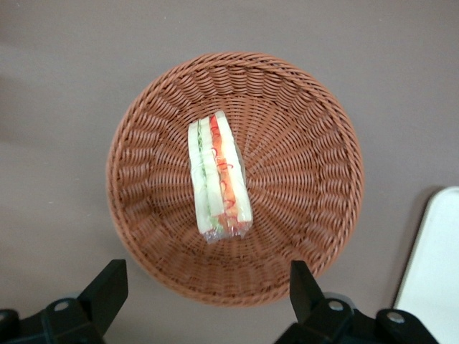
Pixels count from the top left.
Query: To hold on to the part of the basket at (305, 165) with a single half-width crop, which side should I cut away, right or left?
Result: Left.
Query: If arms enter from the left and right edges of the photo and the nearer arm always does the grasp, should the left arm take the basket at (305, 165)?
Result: No.
